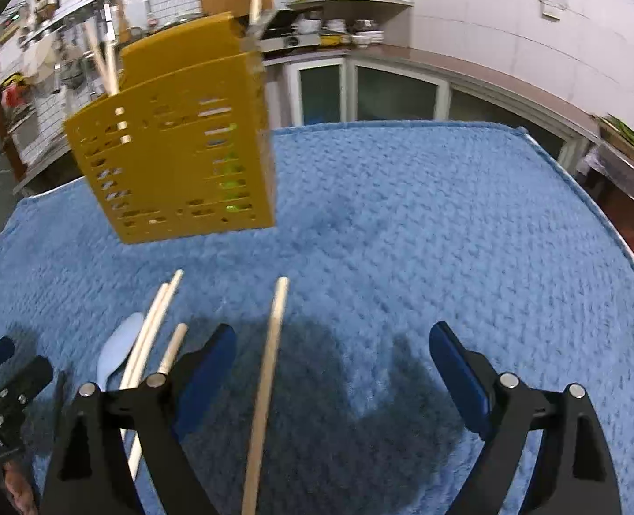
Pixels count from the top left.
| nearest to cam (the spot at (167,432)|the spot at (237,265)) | the spot at (167,432) |
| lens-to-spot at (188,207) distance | 19 cm |
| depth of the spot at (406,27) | 113 cm |
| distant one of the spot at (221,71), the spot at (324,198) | the spot at (324,198) |
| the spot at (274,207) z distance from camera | 21 cm |
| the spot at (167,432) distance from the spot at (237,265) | 14 cm |
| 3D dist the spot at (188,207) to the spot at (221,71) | 10 cm |
